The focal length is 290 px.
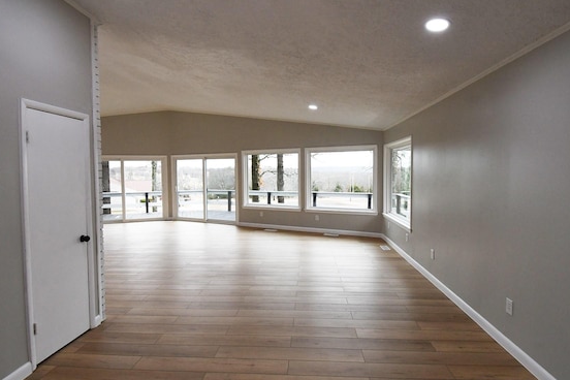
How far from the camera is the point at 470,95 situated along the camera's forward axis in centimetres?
290

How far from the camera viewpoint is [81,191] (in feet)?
8.58

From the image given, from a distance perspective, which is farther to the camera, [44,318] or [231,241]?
[231,241]

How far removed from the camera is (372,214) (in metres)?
6.59

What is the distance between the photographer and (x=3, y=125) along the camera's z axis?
1.96 m

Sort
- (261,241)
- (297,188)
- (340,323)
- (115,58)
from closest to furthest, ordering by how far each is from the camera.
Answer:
1. (340,323)
2. (115,58)
3. (261,241)
4. (297,188)

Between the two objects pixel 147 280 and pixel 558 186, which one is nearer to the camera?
pixel 558 186

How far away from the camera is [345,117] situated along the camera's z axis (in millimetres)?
5675

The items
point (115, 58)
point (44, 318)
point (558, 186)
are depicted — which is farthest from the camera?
point (115, 58)

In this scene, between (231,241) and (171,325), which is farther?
(231,241)

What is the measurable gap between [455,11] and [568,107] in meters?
0.93

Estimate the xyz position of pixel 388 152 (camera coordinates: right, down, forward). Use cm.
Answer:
(225, -82, 629)

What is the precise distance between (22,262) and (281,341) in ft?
6.62

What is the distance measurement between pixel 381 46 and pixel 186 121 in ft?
24.1

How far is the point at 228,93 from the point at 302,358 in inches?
167

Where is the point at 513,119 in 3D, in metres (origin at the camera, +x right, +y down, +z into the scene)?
(1.82, -0.56, 2.28)

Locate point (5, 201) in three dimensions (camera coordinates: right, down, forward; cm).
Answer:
(-186, 8, 200)

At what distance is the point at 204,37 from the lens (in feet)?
8.98

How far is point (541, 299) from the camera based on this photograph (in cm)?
205

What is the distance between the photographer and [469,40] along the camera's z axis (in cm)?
210

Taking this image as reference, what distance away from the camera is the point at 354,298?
338cm

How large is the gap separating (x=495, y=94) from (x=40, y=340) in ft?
13.7

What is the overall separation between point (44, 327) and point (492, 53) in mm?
4062
